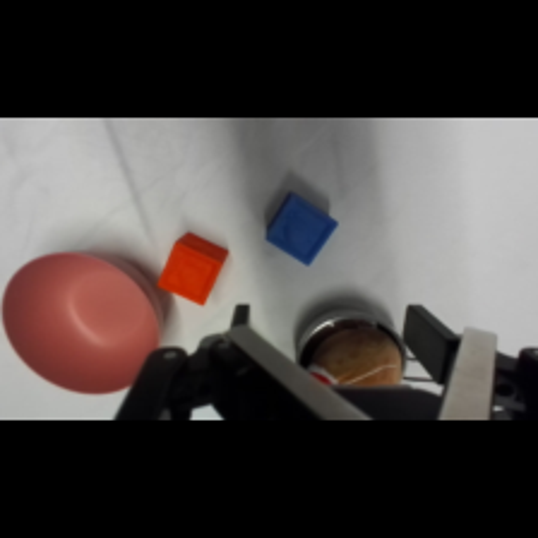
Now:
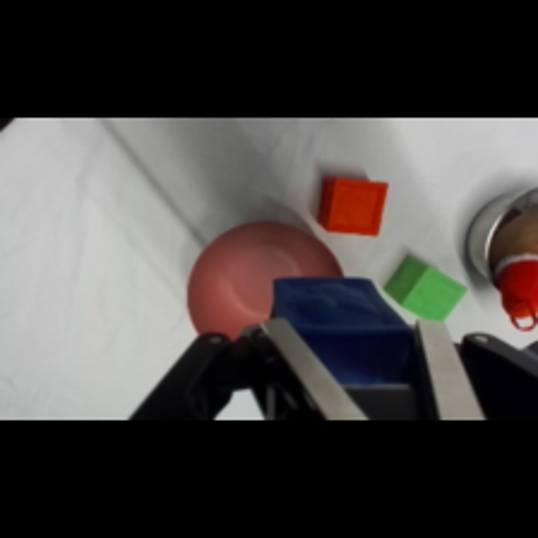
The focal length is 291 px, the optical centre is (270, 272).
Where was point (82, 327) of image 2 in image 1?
out of view
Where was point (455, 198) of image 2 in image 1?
[302, 293]
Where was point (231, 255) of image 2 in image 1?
[79, 270]
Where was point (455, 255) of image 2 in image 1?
[291, 342]
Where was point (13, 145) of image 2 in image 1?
out of view
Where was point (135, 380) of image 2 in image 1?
out of view
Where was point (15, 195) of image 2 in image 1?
out of view
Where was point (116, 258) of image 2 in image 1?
out of view
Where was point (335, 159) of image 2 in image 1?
[201, 220]
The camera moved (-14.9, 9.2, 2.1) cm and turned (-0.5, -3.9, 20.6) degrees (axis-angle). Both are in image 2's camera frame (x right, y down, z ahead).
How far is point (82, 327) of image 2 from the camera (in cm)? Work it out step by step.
Same point in image 1: out of view, so can't triangulate
Depth ~ 37.5 cm
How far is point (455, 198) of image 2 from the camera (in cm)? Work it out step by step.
Same point in image 1: (302, 293)
Lens distortion: small
Without the rotation = (302, 293) rotated by (0.5, 3.9, -20.6) degrees = (327, 274)
Parallax in x = 327 - 455 = -128 px
Pixels from centre = 327 - 270 = 57 px
Depth = (focal length * move right - pixels from centre * move ahead) / parallax = (291 * (-14.9) - 57 * 2.1) / (-128) = (-4335.9 - 119.7) / (-128) = -4455.6 / (-128) = 34.8 cm
